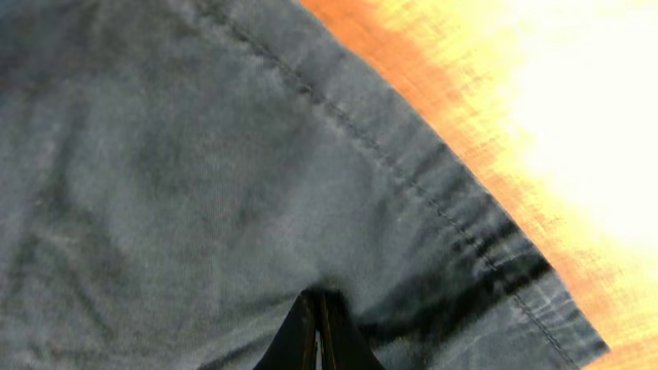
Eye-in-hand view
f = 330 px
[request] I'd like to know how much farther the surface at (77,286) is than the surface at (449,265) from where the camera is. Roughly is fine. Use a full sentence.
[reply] The range offset of the surface at (77,286) beyond the surface at (449,265) is 23 mm.
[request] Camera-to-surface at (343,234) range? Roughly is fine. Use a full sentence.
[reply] From the viewpoint of this photo, the surface at (343,234) is 93 mm away.
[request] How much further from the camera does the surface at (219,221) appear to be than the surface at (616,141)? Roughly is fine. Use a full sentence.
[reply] The camera's distance to the surface at (219,221) is greater than its distance to the surface at (616,141) by 26 mm.
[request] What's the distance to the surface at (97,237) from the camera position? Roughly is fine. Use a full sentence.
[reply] Looking through the camera, the surface at (97,237) is about 108 mm away.
